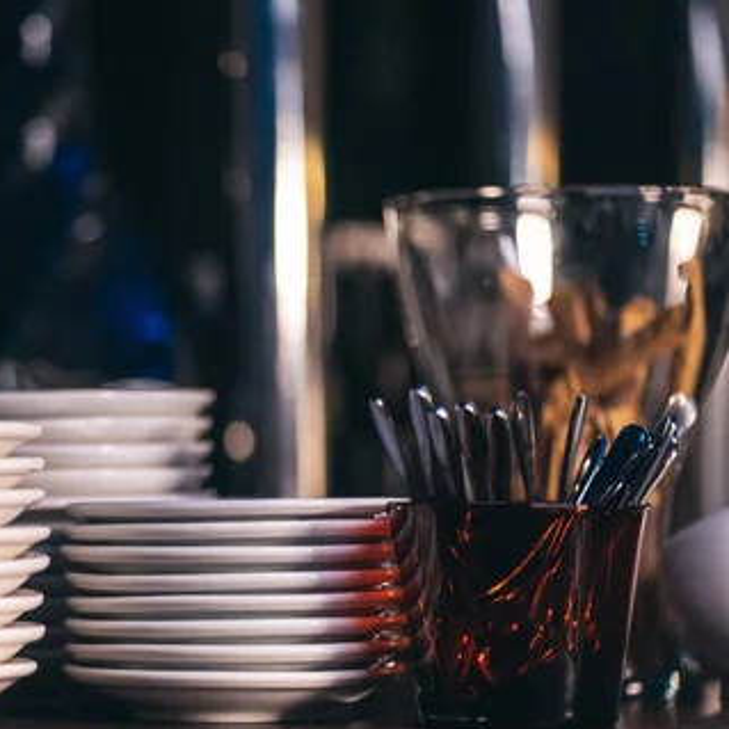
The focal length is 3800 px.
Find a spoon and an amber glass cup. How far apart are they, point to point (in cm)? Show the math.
Spoon: at (526, 444), depth ≈ 132.7 cm
Amber glass cup: at (519, 611), depth ≈ 130.9 cm
Offset across the image ≈ 5.8 cm
Depth offset = 132.7 - 130.9 = 1.8 cm
Straight-line distance = sqrt(offset across the image^2 + depth offset^2) = sqrt(5.8^2 + 1.8^2) = 6.1 cm
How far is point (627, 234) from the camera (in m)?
1.432
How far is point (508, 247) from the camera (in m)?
1.443
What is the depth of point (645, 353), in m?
1.437
